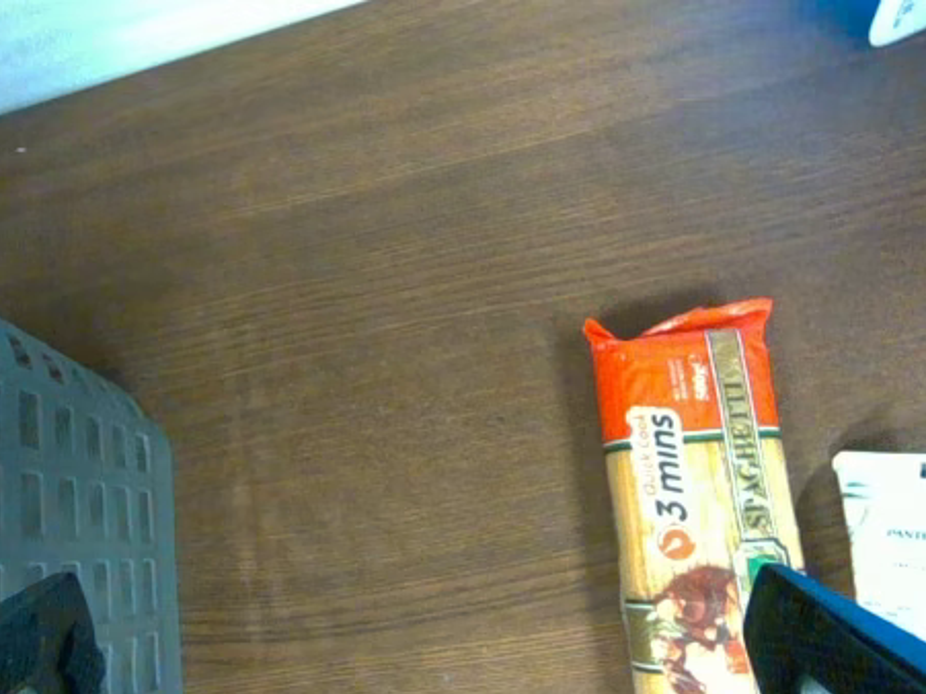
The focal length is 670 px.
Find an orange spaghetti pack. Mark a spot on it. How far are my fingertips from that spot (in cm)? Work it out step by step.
Where the fingertips would meet: pixel (415, 607), depth: about 9.5 cm
Orange spaghetti pack: pixel (688, 401), depth: about 32.5 cm
Forward = object depth - fingertip depth = 32.5 - 9.5 = 23.0 cm
Right of the fingertips: about 13.1 cm
Down from the fingertips: about -1.9 cm
Straight-line distance = sqrt(forward^2 + right^2 + down^2) = sqrt(23.0^2 + 13.1^2 + (-1.9)^2) = 26.5 cm
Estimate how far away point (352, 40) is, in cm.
46.6
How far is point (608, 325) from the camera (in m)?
0.38
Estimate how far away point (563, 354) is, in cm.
38.1
